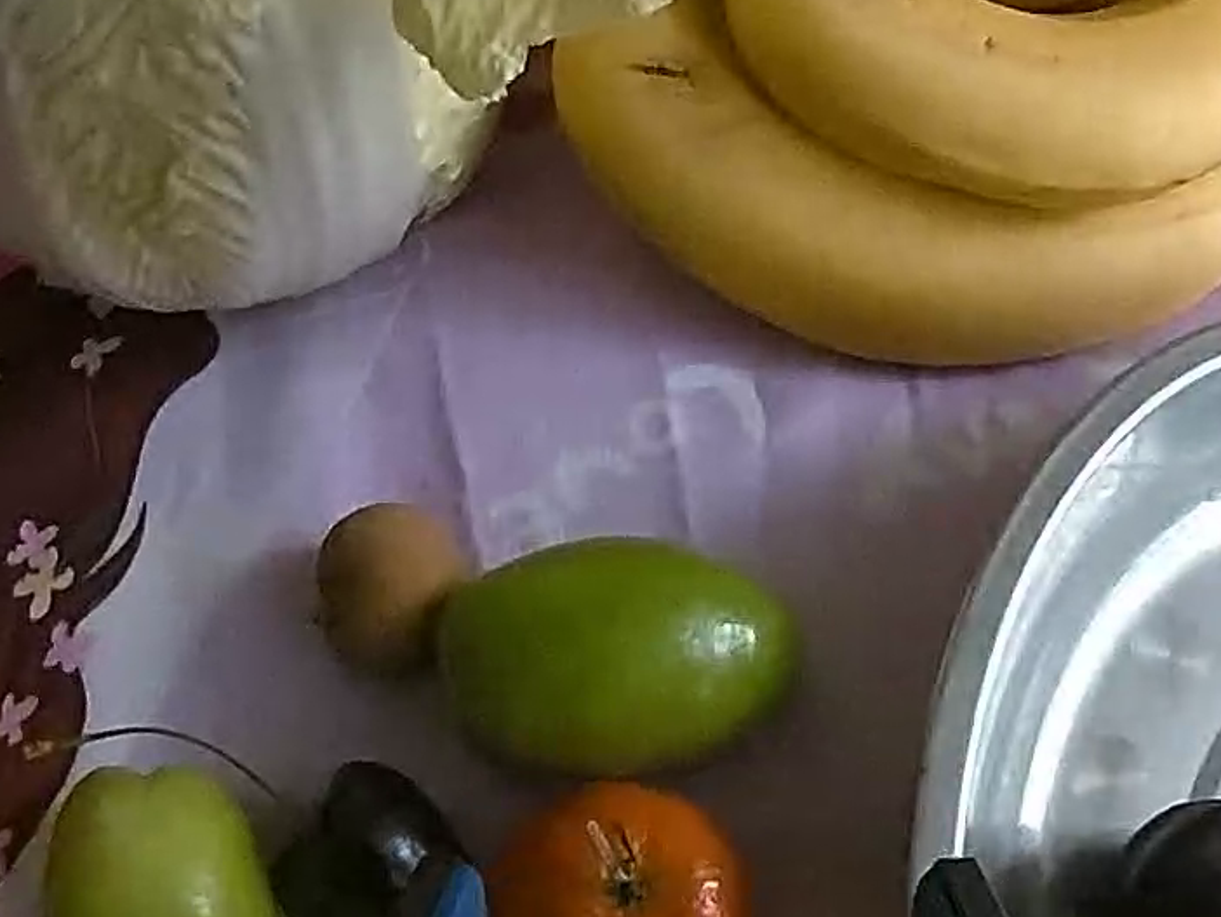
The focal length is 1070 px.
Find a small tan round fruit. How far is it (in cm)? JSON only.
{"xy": [392, 559], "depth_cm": 16.3}
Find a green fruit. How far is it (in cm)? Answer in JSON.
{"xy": [593, 653], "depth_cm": 15.2}
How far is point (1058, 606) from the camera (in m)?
0.170
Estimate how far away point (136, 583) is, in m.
0.176
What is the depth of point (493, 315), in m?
0.197
